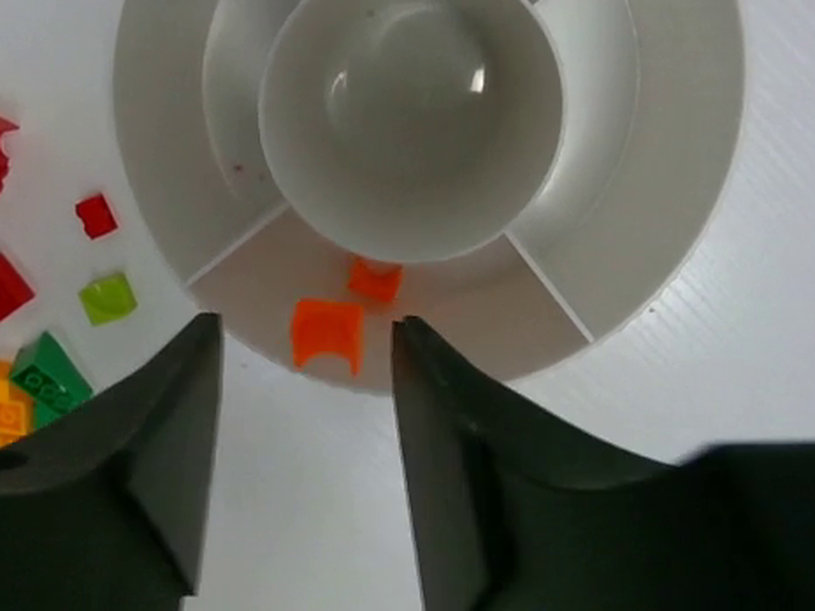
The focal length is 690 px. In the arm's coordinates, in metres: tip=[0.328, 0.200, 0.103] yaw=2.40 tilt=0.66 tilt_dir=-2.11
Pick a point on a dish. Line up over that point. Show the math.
Dish: at (167, 25)
Where the gripper would land: (357, 216)
Offset right in the image ≈ -0.047 m
Offset up in the image ≈ 0.066 m
Image right, in the arm's axes = (cos(yaw), sin(yaw)) = (cos(2.40), sin(2.40)) = (-0.737, 0.675)
Image up, in the arm's axes = (-sin(yaw), cos(yaw)) = (-0.675, -0.737)
Move = offset right * image right + offset up * image up = -0.047 * (-0.737, 0.675) + 0.066 * (-0.675, -0.737) = (-0.010, -0.080) m
Goal = tip + move = (0.328, 0.200) + (-0.010, -0.080) = (0.318, 0.120) m
Distance to move = sqrt((-0.010)^2 + (-0.080)^2) = 0.081 m
Lined up before moving (within 0.02 m)? 0.081 >= 0.02, so no
